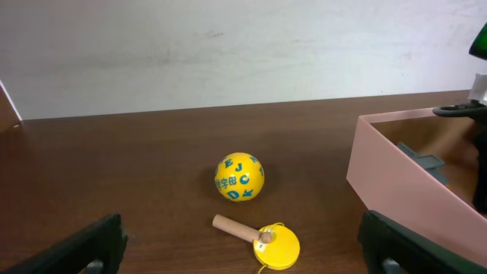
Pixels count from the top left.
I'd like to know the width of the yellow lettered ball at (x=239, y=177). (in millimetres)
approximately 64 millimetres
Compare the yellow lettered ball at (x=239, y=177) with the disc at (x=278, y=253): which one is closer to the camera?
the disc
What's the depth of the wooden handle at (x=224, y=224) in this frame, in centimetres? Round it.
approximately 29 centimetres
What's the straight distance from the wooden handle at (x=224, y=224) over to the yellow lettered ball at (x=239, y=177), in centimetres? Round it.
approximately 6 centimetres
